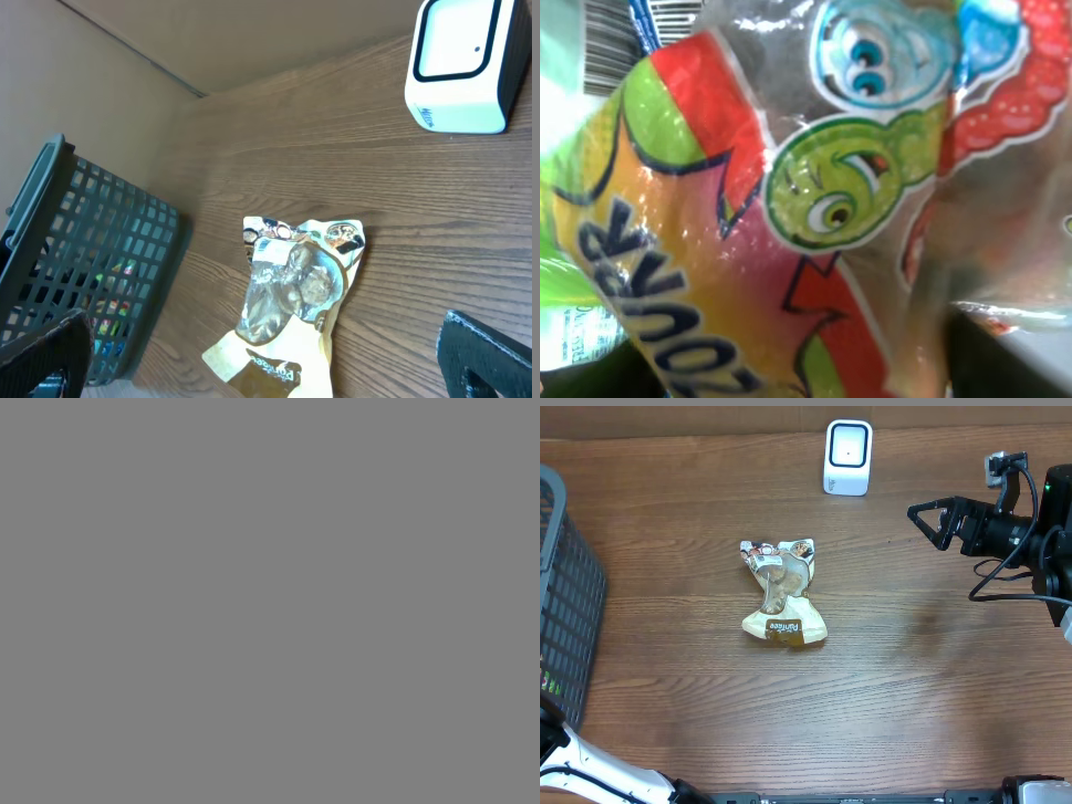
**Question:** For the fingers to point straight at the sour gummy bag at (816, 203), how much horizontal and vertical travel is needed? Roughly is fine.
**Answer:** Right: 0 centimetres, up: 5 centimetres

